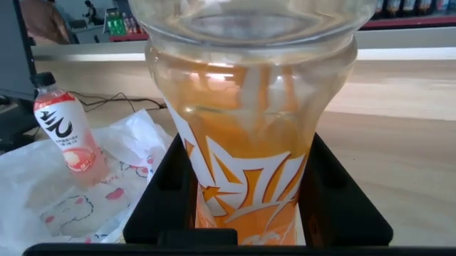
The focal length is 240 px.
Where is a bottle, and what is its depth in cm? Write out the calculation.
Pixel: (60, 116)
Opposite edges: (36, 74), (100, 180)
Size in pixels = √((100 − 36)² + (180 − 74)²) = 124 px
Physical size ≈ 20.4 cm
Distance from the camera = focal length × physical size / size in pixels = 240 × 20.4 / 124 = 39.5 cm
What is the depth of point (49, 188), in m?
0.432
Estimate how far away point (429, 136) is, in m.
0.418
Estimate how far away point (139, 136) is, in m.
0.473
